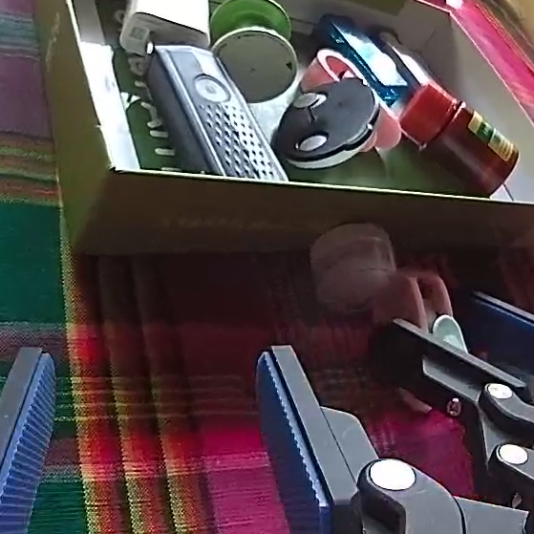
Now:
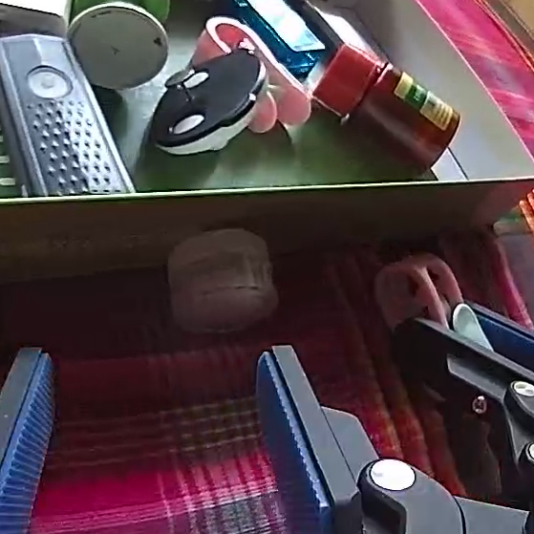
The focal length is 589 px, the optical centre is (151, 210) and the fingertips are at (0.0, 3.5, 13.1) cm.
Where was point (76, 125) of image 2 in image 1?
[241, 127]
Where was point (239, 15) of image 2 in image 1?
[340, 50]
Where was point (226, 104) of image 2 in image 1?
[348, 126]
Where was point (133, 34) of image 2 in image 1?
[269, 56]
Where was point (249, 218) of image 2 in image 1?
[377, 217]
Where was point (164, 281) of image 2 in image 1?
[307, 263]
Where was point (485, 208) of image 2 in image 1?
out of view
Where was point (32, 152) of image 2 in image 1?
[208, 144]
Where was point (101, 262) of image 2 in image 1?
[258, 242]
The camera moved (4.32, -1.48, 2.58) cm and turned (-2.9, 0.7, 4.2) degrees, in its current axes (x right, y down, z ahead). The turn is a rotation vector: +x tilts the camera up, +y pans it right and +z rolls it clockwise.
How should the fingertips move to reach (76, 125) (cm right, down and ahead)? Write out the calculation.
In image 1: (241, 127)
Lens distortion: small
Without the rotation = (241, 127) rotated by (2.9, -0.7, -4.2) degrees = (227, 90)
Disparity in x = 227 - 76 = 151 px
Pixels from centre = 227 - 151 = 76 px
Depth = (focal length * move right - pixels from centre * move ahead) / disparity = (589 * 4.32 - 76 * 2.58) / 151 = (2544.48 - 196.08) / 151 = 2348.4 / 151 = 15.6 cm
Right of the camera = (x - centre x) * depth / focal length = (76 - 151) * 15.6 / 589 = -2.0 cm
Down from the camera = (y - centre y) * depth / focal length = (125 - 210) * 15.6 / 589 = -2.3 cm
From the fingertips = (right, down, depth) - fingertips = (-2.0, -2.3, 15.6) - (0.0, 3.5, 13.1) = (-2.0, -5.8, 2.5) cm
Between the fingers? no
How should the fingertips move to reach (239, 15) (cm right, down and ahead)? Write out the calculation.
In image 1: (340, 50)
Lens distortion: too large to triangulate
Estimated depth: about 24.6 cm
Right of the camera: about 3.9 cm
Down from the camera: about -8.5 cm
From the fingertips = (right, down, depth) - fingertips = (3.9, -8.5, 24.6) - (0.0, 3.5, 13.1) = (3.9, -12.0, 11.5) cm
Between the fingers? no
